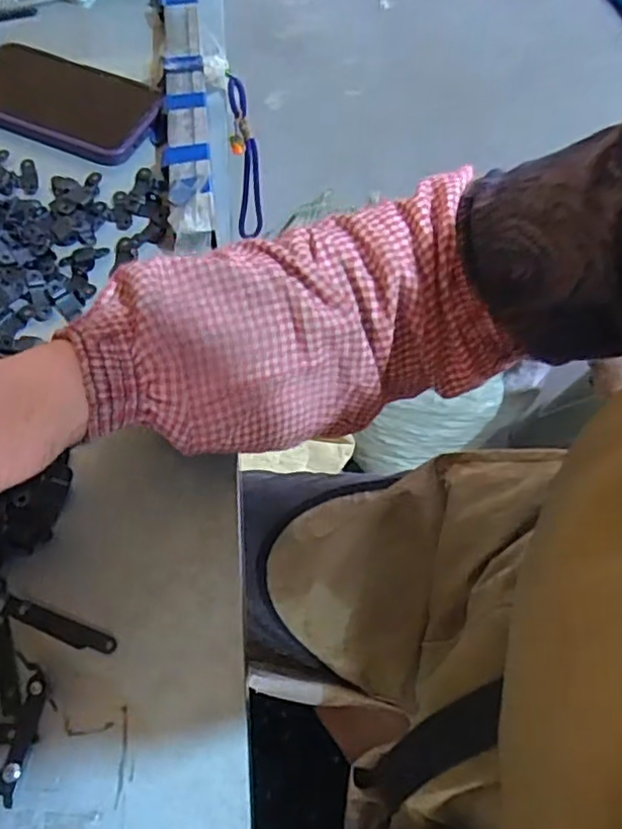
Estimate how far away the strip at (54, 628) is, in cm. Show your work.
Opposite edges: (5, 603), (114, 651)
Actual size ≈ 6.2 cm
Apparent size = √((114 - 5)² + (651 - 603)²) = 119 px
Focal length ≈ 640 px
Distance from the camera = focal length × actual size / apparent size = 640 × 6.2 / 119 = 33.3 cm
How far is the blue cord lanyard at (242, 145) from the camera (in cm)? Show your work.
Opposite edges: (239, 78), (252, 238)
Actual size ≈ 14.2 cm
Apparent size = √((252 - 239)² + (238 - 78)²) = 161 px
Distance from the camera = focal length × actual size / apparent size = 640 × 14.2 / 161 = 56.4 cm
